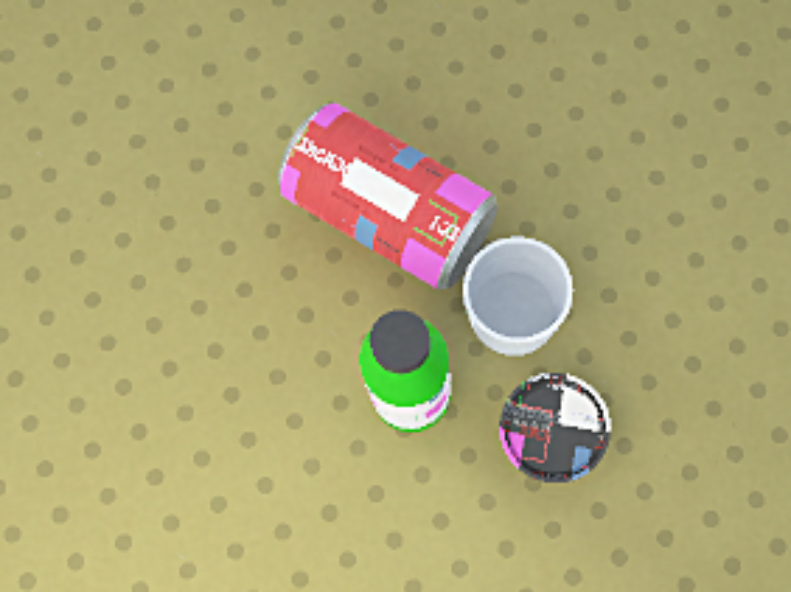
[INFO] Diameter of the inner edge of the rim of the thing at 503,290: 5.8 cm
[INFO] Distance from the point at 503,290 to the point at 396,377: 15.6 cm
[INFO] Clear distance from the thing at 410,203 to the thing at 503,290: 0.7 cm
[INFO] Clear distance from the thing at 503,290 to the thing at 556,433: 1.6 cm
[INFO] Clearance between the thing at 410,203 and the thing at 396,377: 3.7 cm
